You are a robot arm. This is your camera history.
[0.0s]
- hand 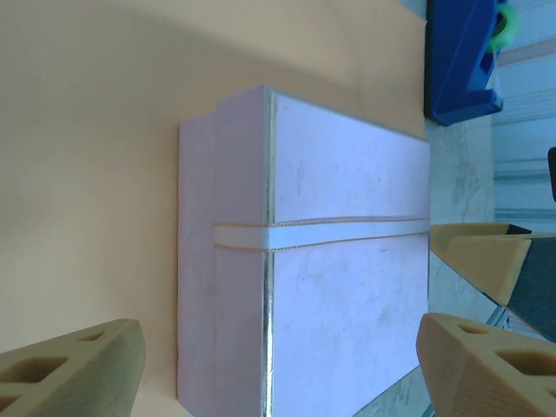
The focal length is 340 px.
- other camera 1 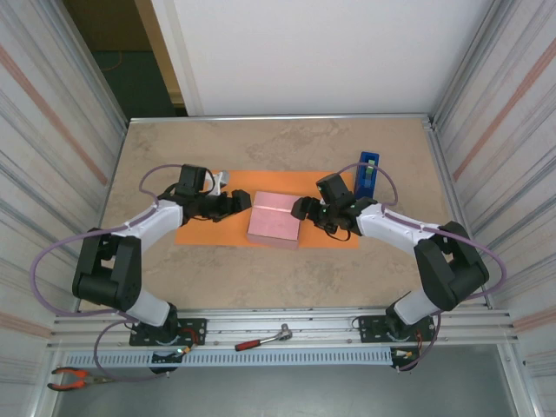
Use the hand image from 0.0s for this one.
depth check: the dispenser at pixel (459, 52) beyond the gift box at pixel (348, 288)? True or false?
True
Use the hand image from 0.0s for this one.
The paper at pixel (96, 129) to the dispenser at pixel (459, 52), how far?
376 mm
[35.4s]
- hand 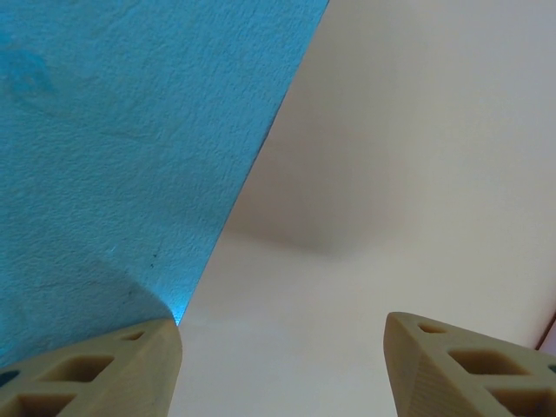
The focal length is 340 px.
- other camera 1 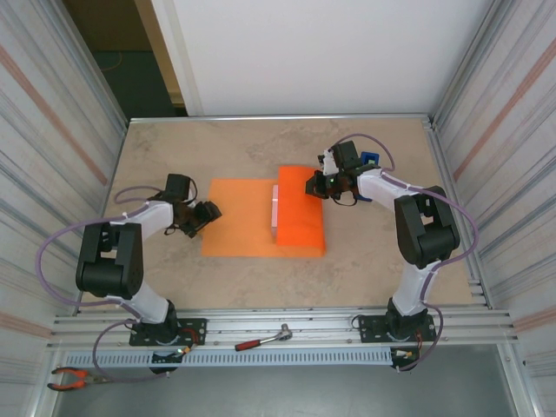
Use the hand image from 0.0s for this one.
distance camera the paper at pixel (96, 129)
146 mm
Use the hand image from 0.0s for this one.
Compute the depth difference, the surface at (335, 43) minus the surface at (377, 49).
-46 mm
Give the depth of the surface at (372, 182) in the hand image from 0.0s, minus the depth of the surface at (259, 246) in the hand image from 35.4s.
78 mm
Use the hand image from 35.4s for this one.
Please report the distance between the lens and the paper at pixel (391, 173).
111 mm
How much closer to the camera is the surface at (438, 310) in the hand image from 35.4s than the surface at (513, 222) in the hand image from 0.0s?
518 mm
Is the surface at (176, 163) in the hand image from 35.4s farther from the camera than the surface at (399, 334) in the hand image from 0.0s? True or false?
False
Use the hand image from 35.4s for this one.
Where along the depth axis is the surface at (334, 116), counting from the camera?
96 mm
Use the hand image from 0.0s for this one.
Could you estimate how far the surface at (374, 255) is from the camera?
177 mm
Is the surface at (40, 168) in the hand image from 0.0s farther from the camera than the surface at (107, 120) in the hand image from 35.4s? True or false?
True
